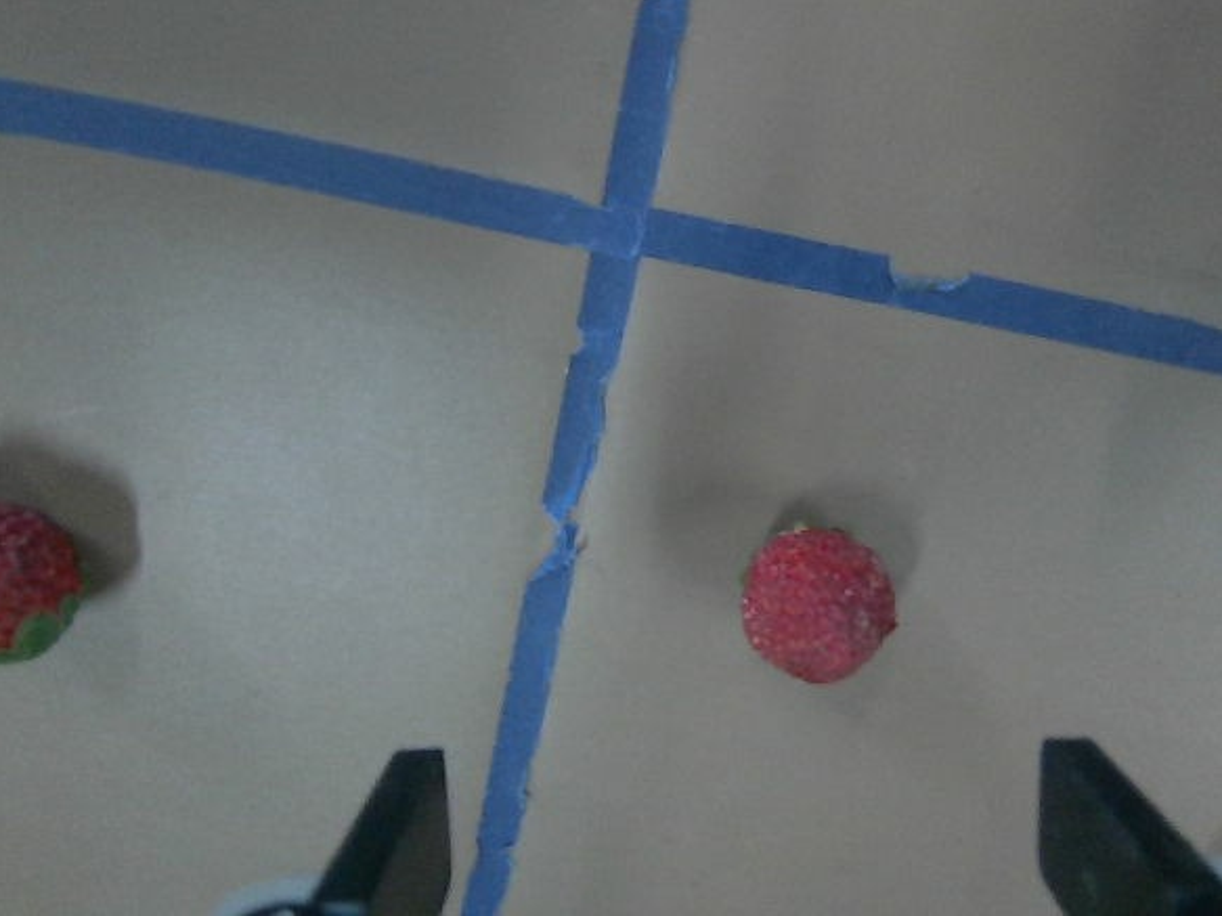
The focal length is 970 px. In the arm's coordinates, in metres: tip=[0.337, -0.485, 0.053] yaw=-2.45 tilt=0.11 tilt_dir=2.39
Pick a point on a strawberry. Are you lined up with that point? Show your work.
Strawberry: at (820, 613)
Going straight down, the gripper lands at: (717, 624)
Offset right in the image ~ 0.018 m
Offset up in the image ~ 0.017 m
Image right, in the arm's axes = (cos(yaw), sin(yaw)) = (cos(-2.45), sin(-2.45)) = (-0.770, -0.638)
Image up, in the arm's axes = (-sin(yaw), cos(yaw)) = (0.638, -0.770)
Move = offset right * image right + offset up * image up = 0.018 * (-0.770, -0.638) + 0.017 * (0.638, -0.770) = (-0.003, -0.025) m
Goal = tip + move = (0.337, -0.485) + (-0.003, -0.025) = (0.334, -0.510) m
Distance to move = sqrt((-0.003)**2 + (-0.025)**2) = 0.025 m
Lined up (within 0.02 m)? 0.025 >= 0.02, so no
